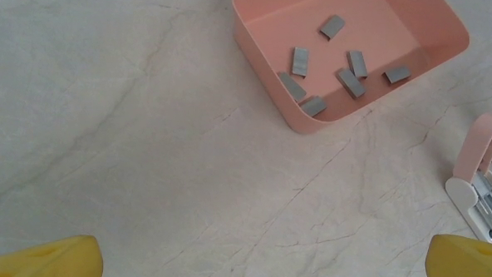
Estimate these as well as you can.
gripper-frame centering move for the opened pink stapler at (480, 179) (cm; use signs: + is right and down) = (+17.3, +7.4)
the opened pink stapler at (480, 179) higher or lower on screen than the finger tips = higher
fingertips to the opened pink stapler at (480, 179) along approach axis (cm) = 14.3
